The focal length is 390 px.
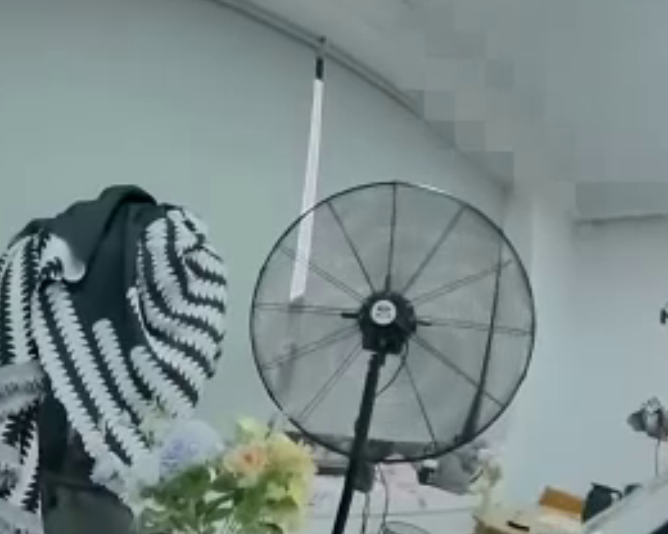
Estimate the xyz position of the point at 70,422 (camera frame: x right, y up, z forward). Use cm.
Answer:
(-45.7, -25.5, 53.9)

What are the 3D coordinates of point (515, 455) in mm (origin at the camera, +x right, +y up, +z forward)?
(1318, -1154, 2558)

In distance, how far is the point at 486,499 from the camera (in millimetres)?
1483

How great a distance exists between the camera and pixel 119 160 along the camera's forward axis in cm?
131.9

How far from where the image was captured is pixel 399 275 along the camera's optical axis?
1.152m

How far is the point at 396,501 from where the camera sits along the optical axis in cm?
171.2

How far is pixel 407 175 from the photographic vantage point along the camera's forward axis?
2349 mm

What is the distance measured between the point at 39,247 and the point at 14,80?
100.0cm

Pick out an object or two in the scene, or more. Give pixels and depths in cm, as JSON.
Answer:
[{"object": "striped garment", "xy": [93, 347], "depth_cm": 63.0}]

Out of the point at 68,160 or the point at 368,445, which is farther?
the point at 68,160

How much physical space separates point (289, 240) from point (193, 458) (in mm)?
889

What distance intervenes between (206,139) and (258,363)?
973mm

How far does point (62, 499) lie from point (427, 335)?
1127mm

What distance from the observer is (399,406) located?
3.541 feet

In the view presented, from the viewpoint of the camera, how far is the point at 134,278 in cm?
69.2

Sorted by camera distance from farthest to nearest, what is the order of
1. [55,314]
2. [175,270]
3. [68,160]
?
1. [68,160]
2. [175,270]
3. [55,314]

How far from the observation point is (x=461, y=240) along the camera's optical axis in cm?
113.9

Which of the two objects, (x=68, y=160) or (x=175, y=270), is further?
(x=68, y=160)
